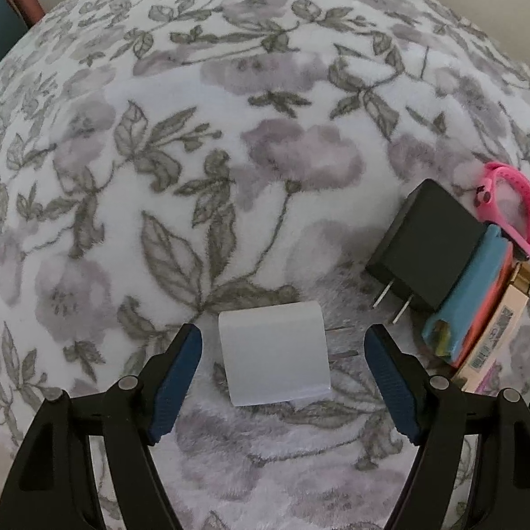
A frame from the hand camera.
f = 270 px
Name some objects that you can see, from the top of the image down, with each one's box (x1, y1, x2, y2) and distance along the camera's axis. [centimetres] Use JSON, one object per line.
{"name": "black power adapter", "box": [366, 179, 486, 322], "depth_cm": 11.1}
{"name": "white power adapter", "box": [219, 302, 330, 406], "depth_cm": 10.8}

